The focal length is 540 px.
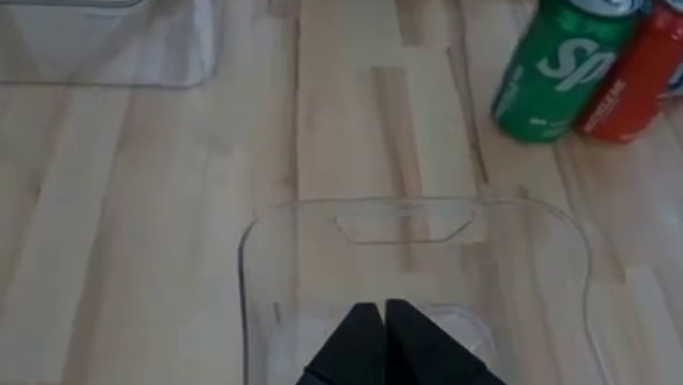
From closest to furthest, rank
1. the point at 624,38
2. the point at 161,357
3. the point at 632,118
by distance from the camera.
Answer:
1. the point at 161,357
2. the point at 624,38
3. the point at 632,118

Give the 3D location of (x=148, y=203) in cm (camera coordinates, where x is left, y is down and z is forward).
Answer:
(13.8, 0.8, 37.7)

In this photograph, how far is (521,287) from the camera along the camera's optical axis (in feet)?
1.214

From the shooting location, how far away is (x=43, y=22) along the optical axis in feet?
1.571

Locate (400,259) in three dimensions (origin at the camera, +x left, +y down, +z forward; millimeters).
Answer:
(-40, 47, 373)

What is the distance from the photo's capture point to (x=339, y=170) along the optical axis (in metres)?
0.414

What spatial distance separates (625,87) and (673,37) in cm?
4.7

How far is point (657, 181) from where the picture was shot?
441 mm

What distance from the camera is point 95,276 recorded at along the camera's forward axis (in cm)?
34.0

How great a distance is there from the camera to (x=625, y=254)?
0.395 m

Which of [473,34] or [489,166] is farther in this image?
[473,34]

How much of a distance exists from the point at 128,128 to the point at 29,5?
18.6cm

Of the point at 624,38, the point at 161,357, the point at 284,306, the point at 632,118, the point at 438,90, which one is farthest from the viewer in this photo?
the point at 438,90

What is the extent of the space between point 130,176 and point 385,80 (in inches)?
8.97

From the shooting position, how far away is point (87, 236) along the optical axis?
1.169 ft

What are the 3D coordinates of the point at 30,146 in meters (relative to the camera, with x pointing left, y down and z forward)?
(0.235, -0.034, 0.395)

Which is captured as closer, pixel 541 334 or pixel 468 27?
pixel 541 334

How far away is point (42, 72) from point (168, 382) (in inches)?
11.46

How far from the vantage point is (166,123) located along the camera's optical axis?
0.423 m

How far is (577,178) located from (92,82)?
400 mm

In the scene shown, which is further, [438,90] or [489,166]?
[438,90]

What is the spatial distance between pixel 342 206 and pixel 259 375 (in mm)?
137

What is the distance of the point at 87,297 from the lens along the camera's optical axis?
1.085 ft
